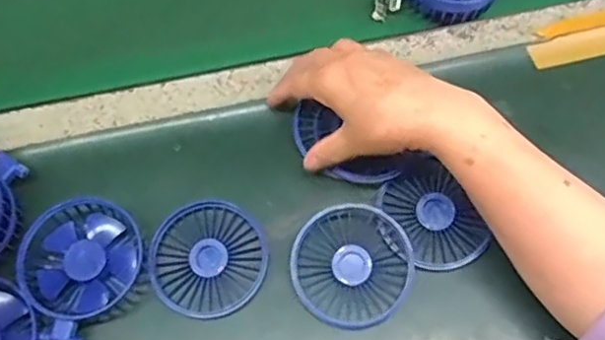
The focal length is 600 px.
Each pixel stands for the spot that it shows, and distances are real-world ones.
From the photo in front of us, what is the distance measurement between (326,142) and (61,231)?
0.21 metres

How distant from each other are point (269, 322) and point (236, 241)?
6.5 centimetres

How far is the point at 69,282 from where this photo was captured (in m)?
0.44

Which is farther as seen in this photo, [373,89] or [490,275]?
[490,275]

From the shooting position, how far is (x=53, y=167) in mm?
484

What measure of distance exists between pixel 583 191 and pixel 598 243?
35 mm

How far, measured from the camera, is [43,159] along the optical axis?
0.49 m

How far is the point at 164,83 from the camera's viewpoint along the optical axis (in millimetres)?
517

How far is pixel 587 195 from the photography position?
1.266 feet

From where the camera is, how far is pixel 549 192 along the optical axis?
14.81 inches

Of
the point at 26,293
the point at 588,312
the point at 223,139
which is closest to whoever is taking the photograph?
the point at 588,312

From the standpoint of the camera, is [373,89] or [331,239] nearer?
[373,89]

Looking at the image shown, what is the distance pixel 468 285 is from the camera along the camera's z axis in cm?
44.7

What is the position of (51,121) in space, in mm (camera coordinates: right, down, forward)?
(-211, -41, 502)

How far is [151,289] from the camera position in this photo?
1.462 ft

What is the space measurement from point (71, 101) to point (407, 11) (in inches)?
12.11

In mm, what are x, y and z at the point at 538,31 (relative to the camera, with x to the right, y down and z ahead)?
(205, -121, 527)

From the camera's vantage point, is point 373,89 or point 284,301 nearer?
point 373,89

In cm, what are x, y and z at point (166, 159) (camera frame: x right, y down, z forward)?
(-11.1, -0.9, 48.9)

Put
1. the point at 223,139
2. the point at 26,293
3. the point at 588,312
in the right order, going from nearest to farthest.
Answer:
the point at 588,312 < the point at 26,293 < the point at 223,139

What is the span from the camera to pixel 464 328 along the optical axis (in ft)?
1.43

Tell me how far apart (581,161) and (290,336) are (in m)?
0.28

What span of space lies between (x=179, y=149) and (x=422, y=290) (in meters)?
0.22
